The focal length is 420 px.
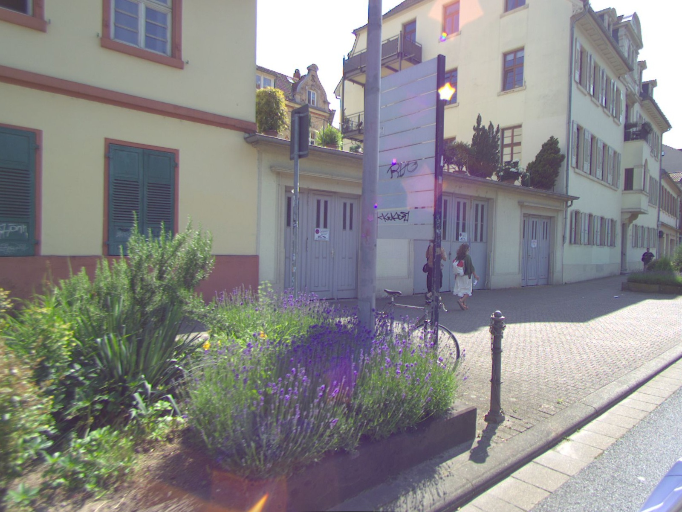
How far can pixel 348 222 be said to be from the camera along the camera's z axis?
11475 millimetres

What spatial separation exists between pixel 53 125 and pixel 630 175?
1129 inches

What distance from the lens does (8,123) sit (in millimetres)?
6914

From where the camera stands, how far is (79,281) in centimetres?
410

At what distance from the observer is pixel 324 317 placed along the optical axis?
8628 millimetres

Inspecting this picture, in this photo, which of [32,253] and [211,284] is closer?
[32,253]

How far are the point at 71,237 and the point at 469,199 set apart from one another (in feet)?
37.9

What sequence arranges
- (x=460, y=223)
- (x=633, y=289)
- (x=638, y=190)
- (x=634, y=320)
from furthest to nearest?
(x=638, y=190) > (x=633, y=289) > (x=460, y=223) > (x=634, y=320)

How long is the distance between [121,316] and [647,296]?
15836 millimetres

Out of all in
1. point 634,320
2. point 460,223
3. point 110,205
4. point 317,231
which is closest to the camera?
point 110,205

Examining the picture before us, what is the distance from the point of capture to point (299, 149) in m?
5.38

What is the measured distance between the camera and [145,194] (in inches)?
324

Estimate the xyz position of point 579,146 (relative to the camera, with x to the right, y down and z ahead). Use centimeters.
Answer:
(1120, -495, 1952)

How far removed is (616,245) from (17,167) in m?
27.2

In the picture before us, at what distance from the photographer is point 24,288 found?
278 inches

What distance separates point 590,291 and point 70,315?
54.9 feet

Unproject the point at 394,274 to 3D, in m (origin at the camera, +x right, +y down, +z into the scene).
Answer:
(1.57, 0.52, 12.26)

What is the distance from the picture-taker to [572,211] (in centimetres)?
1842

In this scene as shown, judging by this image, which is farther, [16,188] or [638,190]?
[638,190]

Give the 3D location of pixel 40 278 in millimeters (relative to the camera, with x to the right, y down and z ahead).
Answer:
(-5004, 367, 7202)

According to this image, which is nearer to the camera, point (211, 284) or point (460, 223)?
point (211, 284)

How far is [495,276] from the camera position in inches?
589

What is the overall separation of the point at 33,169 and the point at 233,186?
3.52 meters
